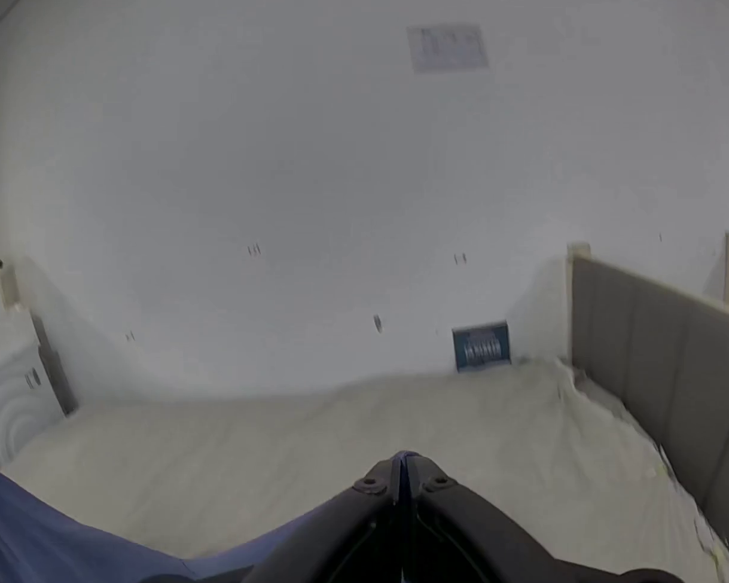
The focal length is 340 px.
Which is at less depth: the spot at (388,279) or the spot at (565,522)? spot at (565,522)
Taking 20 inches as the threshold, is the spot at (552,178) beyond it from the camera? (yes/no) Yes.
Would the spot at (265,374) be farther from the viewpoint than the spot at (281,78)? (yes/no) Yes.
is the camera less than 10 inches away from the spot at (573,258)
(yes/no) No.
Along the viewing direction, how far away is the spot at (604,71)? (Unit: inches) Leave out the unit. 29.9
